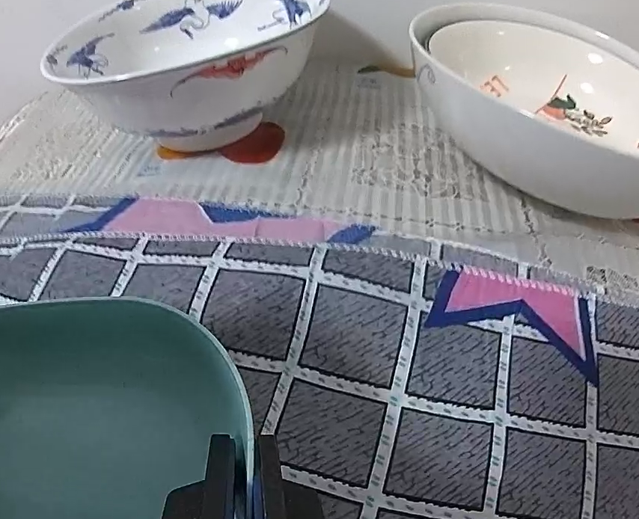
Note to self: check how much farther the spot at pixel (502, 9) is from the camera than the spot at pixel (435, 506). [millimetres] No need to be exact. about 149 mm
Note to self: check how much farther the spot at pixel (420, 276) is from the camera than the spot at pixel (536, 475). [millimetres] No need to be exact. about 46 mm
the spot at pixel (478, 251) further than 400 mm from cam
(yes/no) no
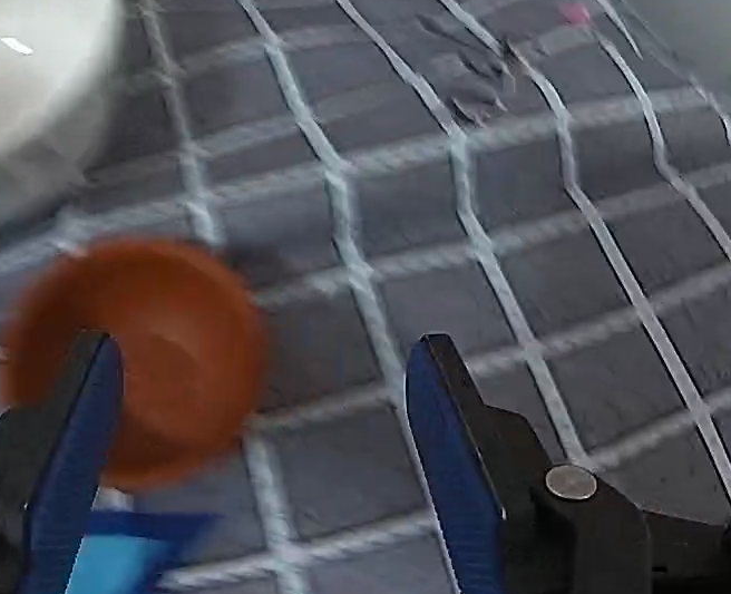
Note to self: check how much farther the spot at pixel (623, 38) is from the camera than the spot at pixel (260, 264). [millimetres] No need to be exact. about 73 mm
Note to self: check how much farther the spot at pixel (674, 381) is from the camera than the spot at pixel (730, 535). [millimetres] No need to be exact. about 127 mm
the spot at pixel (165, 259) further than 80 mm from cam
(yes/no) yes
